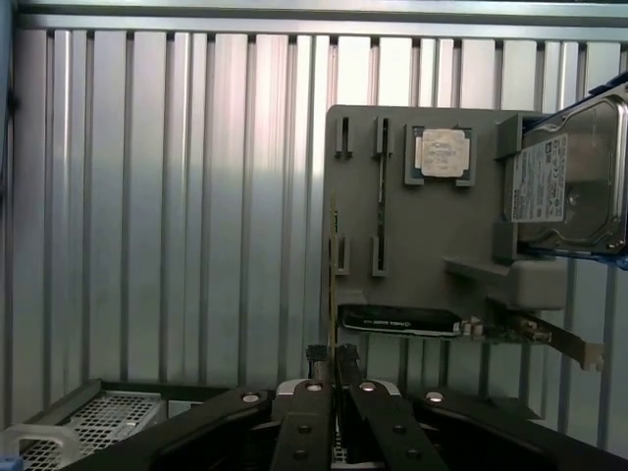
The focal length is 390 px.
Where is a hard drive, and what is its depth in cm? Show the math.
Position in the image: (565, 193)
Edges: (566, 109), (566, 255)
Size in pixels = 255 - 109 = 146 px
Physical size ≈ 10.6 cm
Distance from the camera = focal length × physical size / size in pixels = 390 × 10.6 / 146 = 28.3 cm
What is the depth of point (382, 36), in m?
0.37
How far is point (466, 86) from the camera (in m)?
0.37
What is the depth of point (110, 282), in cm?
38.1
